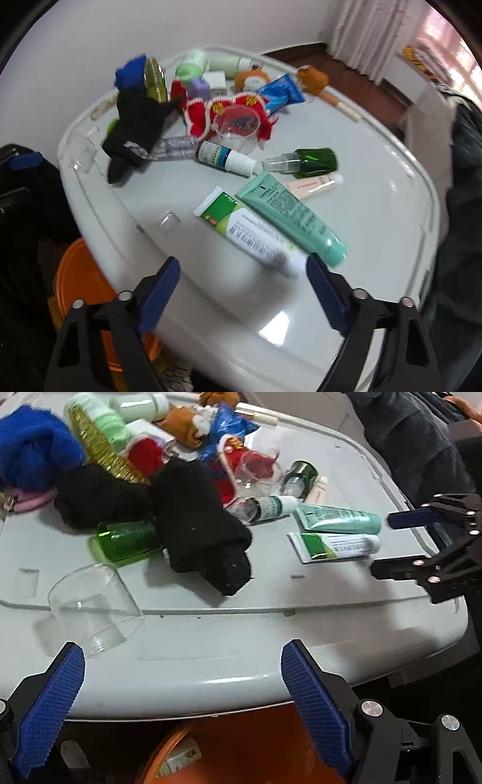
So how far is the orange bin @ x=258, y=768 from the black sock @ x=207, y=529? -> About 41.2 cm.
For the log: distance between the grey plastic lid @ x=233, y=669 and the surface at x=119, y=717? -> Around 8.0 cm.
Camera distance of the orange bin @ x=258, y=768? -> Roughly 43.3 cm.
